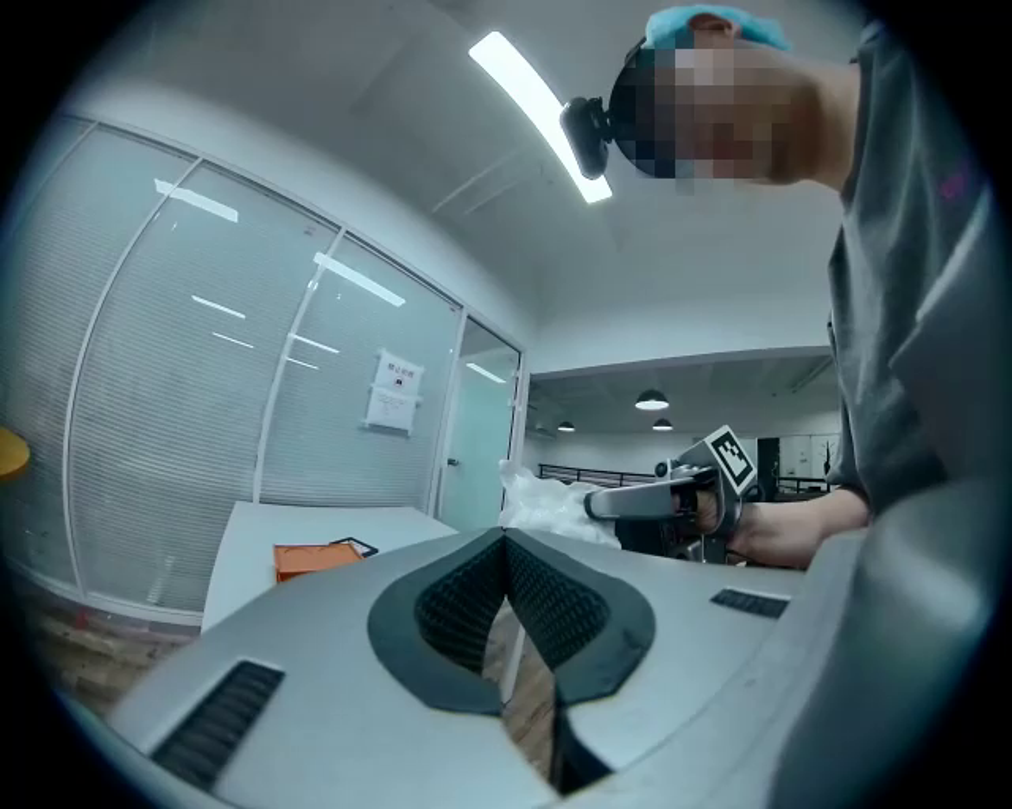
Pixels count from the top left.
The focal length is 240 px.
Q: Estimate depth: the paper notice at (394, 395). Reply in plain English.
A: I'd estimate 1.46 meters.
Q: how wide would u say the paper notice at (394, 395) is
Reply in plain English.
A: The paper notice at (394, 395): about 0.33 meters.
